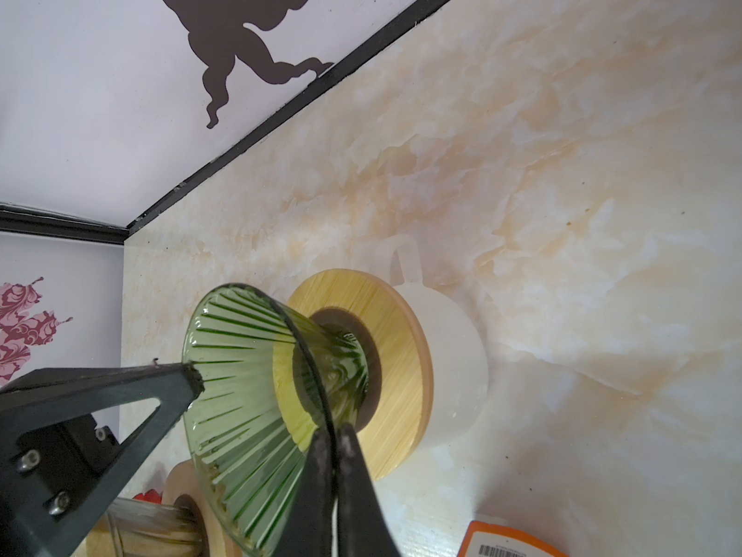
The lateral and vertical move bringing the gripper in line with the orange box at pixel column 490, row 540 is 0.092 meters to the right and 0.127 meters down.
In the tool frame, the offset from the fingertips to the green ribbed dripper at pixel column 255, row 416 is 0.038 meters to the left, 0.048 meters down and 0.047 meters forward.
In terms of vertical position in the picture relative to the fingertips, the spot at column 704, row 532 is further down.
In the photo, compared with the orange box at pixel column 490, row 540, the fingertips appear higher.
